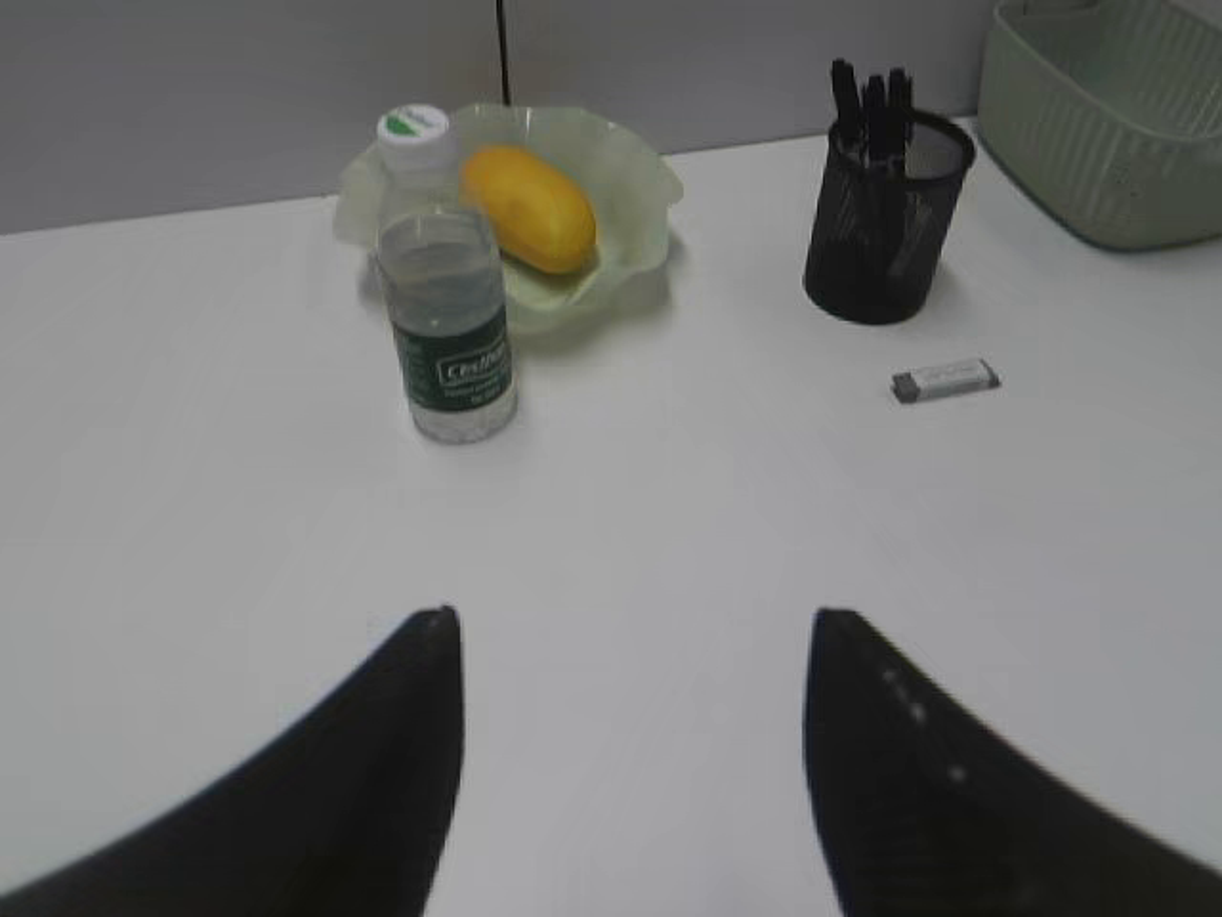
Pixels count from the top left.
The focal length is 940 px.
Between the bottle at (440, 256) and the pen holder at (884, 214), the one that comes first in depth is the bottle.
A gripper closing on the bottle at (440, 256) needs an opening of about 5.6 centimeters.
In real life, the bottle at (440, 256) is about 17.4 centimeters long.
